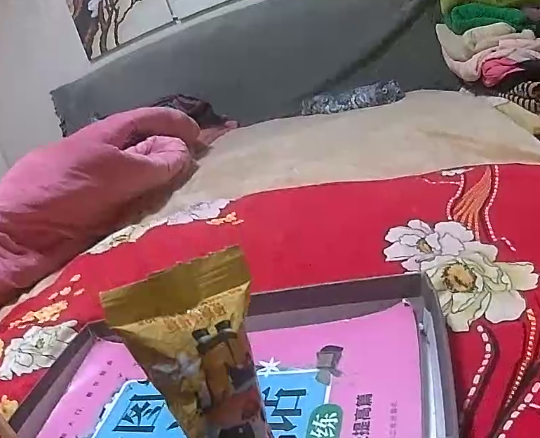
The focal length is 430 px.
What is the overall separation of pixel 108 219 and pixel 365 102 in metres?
1.16

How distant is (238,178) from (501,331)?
74.1 centimetres

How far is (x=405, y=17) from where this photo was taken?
1.79 meters

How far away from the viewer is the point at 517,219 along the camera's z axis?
39.6 cm

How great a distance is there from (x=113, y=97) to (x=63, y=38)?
0.63 metres

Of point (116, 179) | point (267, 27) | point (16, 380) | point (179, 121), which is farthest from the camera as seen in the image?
point (267, 27)

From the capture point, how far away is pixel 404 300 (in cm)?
27.9

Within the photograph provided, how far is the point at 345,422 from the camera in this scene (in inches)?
8.38

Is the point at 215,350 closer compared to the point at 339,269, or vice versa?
the point at 215,350

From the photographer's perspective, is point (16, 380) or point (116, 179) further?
point (116, 179)

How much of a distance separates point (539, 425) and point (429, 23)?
199.6cm

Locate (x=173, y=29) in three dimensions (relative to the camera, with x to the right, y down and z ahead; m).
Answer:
(-0.503, -1.097, 2.216)

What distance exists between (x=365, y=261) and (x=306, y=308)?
0.348ft

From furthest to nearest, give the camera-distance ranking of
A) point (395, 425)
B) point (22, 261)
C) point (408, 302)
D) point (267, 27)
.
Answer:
point (267, 27)
point (22, 261)
point (408, 302)
point (395, 425)

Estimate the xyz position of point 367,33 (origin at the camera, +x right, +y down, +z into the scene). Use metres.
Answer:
(0.447, -0.892, 1.860)

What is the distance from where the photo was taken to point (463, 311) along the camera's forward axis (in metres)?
0.27

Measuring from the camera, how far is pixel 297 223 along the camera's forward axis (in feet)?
1.74

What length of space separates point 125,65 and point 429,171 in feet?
6.76

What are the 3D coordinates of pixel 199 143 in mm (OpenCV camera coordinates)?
(-277, -315, 1722)

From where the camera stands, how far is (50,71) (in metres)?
2.41

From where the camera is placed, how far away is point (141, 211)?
3.142 ft

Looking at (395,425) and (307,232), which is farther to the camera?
(307,232)

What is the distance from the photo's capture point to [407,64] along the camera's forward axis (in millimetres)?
1827
